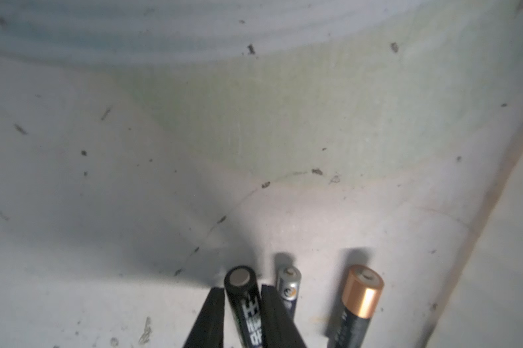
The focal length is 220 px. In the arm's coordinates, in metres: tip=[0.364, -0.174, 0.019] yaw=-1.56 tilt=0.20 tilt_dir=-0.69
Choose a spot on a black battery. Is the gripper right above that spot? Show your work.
Black battery: pixel (244, 308)
Where the gripper would land: (242, 288)
Error right in the image ≈ 0.000 m
Error up in the image ≈ -0.003 m
Image right, in the arm's axes = (cos(yaw), sin(yaw)) = (cos(-1.56), sin(-1.56)) = (0.011, -1.000)
Image up, in the arm's axes = (-sin(yaw), cos(yaw)) = (1.000, 0.011)
Move = error right × image right + error up × image up = 0.000 × (0.011, -1.000) + (-0.003) × (1.000, 0.011) = (-0.003, 0.000) m
New position = tip + move = (0.364, -0.174) + (-0.003, 0.000) = (0.361, -0.174) m
Length of the move = √((-0.003)² + 0.000²) = 0.003 m
Lined up (within 0.02 m)? 0.003 < 0.02, so yes
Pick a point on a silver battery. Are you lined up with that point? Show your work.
Silver battery: pixel (288, 286)
Where the gripper would land: (242, 288)
Error right in the image ≈ 0.020 m
Error up in the image ≈ -0.002 m
Image right, in the arm's axes = (cos(yaw), sin(yaw)) = (cos(-1.56), sin(-1.56)) = (0.011, -1.000)
Image up, in the arm's axes = (-sin(yaw), cos(yaw)) = (1.000, 0.011)
Move = error right × image right + error up × image up = 0.020 × (0.011, -1.000) + (-0.002) × (1.000, 0.011) = (-0.002, -0.020) m
New position = tip + move = (0.364, -0.174) + (-0.002, -0.020) = (0.362, -0.194) m
Length of the move = √((-0.002)² + (-0.020)²) = 0.02010 m
Lined up (within 0.02 m)? 0.02010 ≥ 0.02, so no
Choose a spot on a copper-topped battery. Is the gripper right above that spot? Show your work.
Copper-topped battery: pixel (361, 294)
Where the gripper would land: (242, 288)
Error right in the image ≈ 0.052 m
Error up in the image ≈ -0.006 m
Image right, in the arm's axes = (cos(yaw), sin(yaw)) = (cos(-1.56), sin(-1.56)) = (0.011, -1.000)
Image up, in the arm's axes = (-sin(yaw), cos(yaw)) = (1.000, 0.011)
Move = error right × image right + error up × image up = 0.052 × (0.011, -1.000) + (-0.006) × (1.000, 0.011) = (-0.005, -0.052) m
New position = tip + move = (0.364, -0.174) + (-0.005, -0.052) = (0.359, -0.226) m
Length of the move = √((-0.005)² + (-0.052)²) = 0.052 m
Lined up (within 0.02 m)? 0.052 ≥ 0.02, so no
